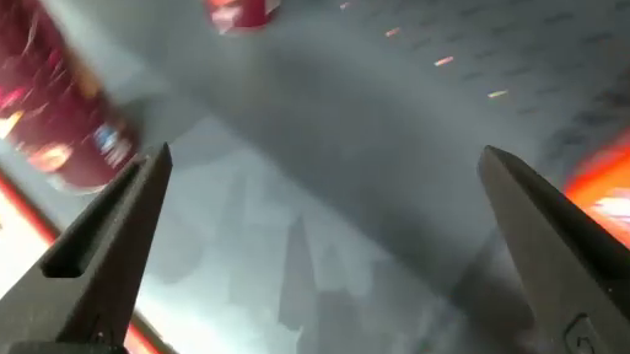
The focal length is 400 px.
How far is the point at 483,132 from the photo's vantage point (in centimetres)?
32.4

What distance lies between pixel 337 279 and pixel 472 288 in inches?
3.58

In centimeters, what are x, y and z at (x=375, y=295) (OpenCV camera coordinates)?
(3.9, 7.8, 26.9)

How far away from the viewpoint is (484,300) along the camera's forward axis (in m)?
0.273

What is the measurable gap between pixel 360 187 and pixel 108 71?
0.231 meters

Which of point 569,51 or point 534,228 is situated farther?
point 569,51

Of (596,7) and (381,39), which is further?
(381,39)

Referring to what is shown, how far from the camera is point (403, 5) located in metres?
0.336

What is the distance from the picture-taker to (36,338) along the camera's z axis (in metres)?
0.062

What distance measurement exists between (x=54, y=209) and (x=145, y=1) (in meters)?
0.209

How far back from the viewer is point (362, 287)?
27.1cm

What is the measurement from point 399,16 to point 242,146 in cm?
17.4

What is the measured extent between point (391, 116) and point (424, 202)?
75 mm

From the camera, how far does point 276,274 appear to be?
27.0 centimetres

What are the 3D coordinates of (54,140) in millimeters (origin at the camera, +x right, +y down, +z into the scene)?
(-143, -20, 214)

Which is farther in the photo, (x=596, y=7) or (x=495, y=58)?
(x=495, y=58)

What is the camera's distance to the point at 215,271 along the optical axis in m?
0.269

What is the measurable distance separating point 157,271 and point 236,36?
208mm

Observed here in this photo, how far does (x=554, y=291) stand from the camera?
9.0 centimetres

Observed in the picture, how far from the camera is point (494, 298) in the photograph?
27.4 cm

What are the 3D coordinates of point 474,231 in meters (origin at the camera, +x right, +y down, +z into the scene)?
(0.113, 0.039, 0.292)

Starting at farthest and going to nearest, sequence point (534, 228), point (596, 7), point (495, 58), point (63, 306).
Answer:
point (495, 58), point (596, 7), point (534, 228), point (63, 306)

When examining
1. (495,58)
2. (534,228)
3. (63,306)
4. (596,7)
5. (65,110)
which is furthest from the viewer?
(495,58)
